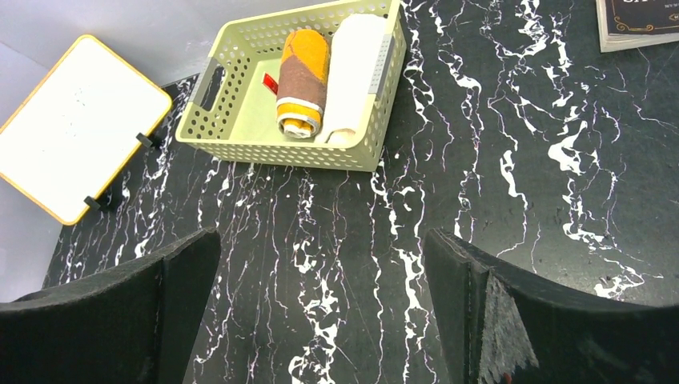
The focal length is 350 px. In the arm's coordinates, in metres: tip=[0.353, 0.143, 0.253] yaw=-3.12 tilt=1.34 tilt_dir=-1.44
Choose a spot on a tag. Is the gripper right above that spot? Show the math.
Tag: at (270, 83)
Spot straight below the gripper: (437, 303)
Error right in the picture ≈ -0.167 m
Error up in the picture ≈ 0.289 m
Picture right, in the arm's axes = (cos(yaw), sin(yaw)) = (cos(-3.12), sin(-3.12)) = (-1.000, -0.022)
Picture up, in the arm's axes = (-sin(yaw), cos(yaw)) = (0.022, -1.000)
Move = error right × picture right + error up × picture up = -0.167 × (-1.000, -0.022) + 0.289 × (0.022, -1.000) = (0.173, -0.285) m
Target = tip + move = (0.353, 0.143) + (0.173, -0.285) = (0.526, -0.142) m
Distance to move = √(0.173² + (-0.285)²) = 0.333 m
Lined up (within 0.02 m)? 0.333 ≥ 0.02, so no
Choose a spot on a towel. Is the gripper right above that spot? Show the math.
Towel: at (305, 60)
Spot straight below the gripper: (437, 303)
Error right in the picture ≈ -0.115 m
Error up in the picture ≈ 0.311 m
Picture right, in the arm's axes = (cos(yaw), sin(yaw)) = (cos(-3.12), sin(-3.12)) = (-1.000, -0.022)
Picture up, in the arm's axes = (-sin(yaw), cos(yaw)) = (0.022, -1.000)
Move = error right × picture right + error up × picture up = -0.115 × (-1.000, -0.022) + 0.311 × (0.022, -1.000) = (0.122, -0.308) m
Target = tip + move = (0.353, 0.143) + (0.122, -0.308) = (0.475, -0.165) m
Distance to move = √(0.122² + (-0.308)²) = 0.331 m
Lined up (within 0.02 m)? 0.331 ≥ 0.02, so no
